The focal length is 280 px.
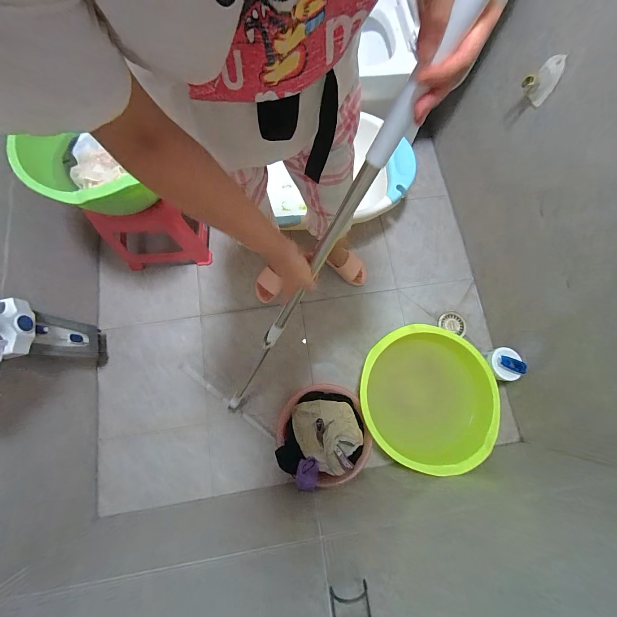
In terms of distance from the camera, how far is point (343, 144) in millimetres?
524

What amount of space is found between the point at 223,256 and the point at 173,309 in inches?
11.39

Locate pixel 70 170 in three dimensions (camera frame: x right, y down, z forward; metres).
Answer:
(-0.669, -0.389, 0.789)

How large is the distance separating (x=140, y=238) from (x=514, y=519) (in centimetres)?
165.7

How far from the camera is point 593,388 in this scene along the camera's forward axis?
2.467ft

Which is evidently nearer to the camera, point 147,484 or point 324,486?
point 324,486

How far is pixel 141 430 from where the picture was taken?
102.1cm

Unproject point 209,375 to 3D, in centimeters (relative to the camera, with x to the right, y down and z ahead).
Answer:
(-36.1, 24.6, 102.4)

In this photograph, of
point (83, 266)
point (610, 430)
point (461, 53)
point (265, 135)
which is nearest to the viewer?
point (461, 53)

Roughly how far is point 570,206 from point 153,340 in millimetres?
1405

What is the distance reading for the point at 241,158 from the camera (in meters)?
0.406

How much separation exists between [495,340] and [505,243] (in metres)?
0.361

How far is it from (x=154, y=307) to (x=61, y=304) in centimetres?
27.5

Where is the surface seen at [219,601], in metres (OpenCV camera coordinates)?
(-0.154, 0.503, 0.482)

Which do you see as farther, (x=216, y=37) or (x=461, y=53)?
(x=461, y=53)

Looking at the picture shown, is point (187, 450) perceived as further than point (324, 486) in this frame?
Yes

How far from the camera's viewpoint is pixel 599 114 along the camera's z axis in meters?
0.646

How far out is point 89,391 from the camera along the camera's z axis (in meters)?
0.983

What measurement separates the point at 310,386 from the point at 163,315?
63.8cm

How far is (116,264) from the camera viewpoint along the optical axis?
1.100 meters

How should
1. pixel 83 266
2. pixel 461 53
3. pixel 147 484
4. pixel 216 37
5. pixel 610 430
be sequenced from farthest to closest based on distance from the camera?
pixel 83 266, pixel 147 484, pixel 610 430, pixel 461 53, pixel 216 37

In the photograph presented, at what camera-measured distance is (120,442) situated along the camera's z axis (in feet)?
3.267

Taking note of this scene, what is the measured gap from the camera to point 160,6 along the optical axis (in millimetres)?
174
